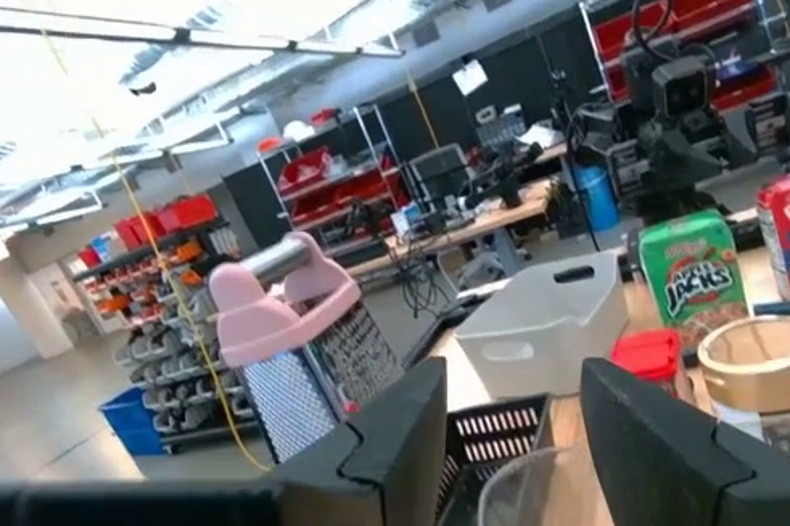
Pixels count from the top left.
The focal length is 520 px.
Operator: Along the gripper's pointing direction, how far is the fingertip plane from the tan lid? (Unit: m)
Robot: 0.127 m
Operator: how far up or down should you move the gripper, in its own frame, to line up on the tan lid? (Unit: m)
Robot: down: 0.073 m
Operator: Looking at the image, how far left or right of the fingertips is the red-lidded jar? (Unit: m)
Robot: right: 0.116 m
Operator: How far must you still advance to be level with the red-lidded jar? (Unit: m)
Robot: 0.235 m
